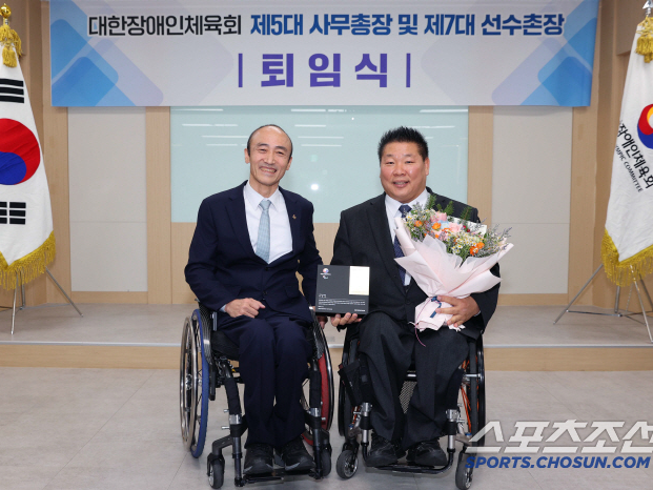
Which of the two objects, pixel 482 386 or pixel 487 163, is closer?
pixel 482 386

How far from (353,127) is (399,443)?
3409 mm

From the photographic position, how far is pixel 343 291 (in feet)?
7.15

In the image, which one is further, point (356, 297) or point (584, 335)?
point (584, 335)

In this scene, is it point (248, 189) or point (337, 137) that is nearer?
point (248, 189)

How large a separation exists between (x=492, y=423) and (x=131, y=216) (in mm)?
3604

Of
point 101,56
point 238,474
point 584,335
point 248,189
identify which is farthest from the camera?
point 101,56

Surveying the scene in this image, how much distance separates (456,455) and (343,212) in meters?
1.09

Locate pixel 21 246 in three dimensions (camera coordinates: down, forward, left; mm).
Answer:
(11, 4066, 2044)

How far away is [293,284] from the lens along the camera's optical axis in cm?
250

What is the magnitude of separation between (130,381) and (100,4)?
10.5 ft

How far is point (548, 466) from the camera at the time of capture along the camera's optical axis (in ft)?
7.80

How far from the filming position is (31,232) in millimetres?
4105

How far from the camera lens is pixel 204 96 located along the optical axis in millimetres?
5017

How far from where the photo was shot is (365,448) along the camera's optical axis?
2136 millimetres

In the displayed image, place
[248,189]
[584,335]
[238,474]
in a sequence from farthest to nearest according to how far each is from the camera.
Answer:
[584,335], [248,189], [238,474]

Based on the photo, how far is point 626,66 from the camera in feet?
16.1

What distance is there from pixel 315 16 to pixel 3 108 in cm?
248

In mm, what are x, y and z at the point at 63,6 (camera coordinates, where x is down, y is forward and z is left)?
(-1956, 4983, 2159)

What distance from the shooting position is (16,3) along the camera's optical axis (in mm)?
4790

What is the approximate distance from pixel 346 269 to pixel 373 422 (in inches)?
21.5

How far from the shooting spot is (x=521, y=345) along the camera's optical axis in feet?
12.3

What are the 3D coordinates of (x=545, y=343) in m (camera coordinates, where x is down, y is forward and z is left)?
(0.61, 3.78, -1.36)
